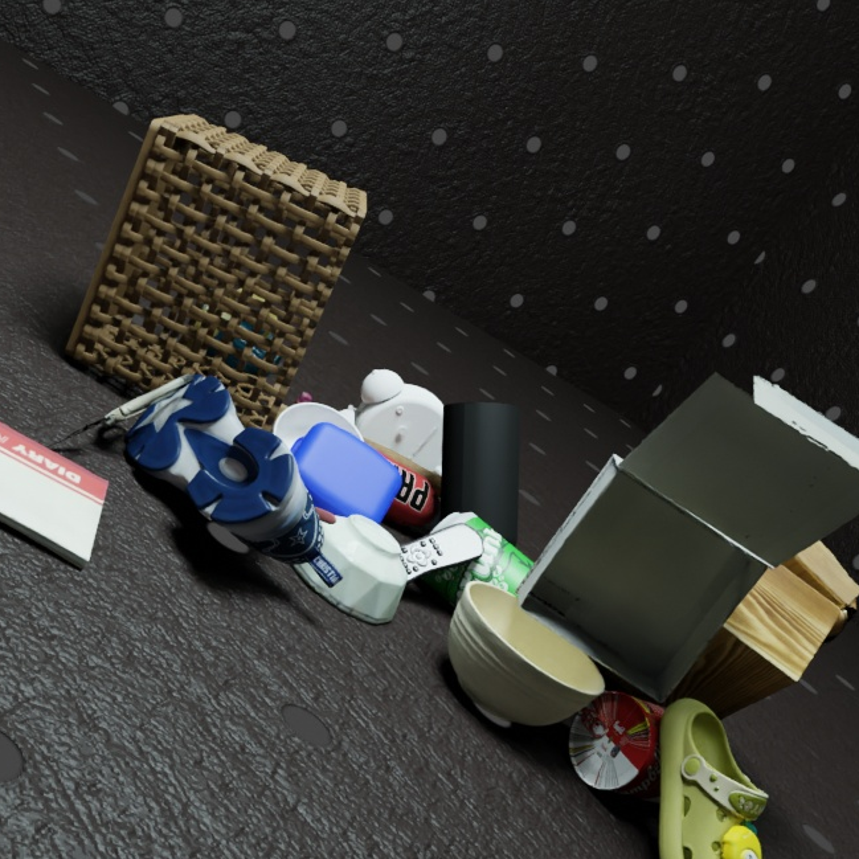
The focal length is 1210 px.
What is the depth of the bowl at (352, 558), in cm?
110.9
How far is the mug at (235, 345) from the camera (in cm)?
143.8
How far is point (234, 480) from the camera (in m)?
1.014
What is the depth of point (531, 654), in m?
1.048
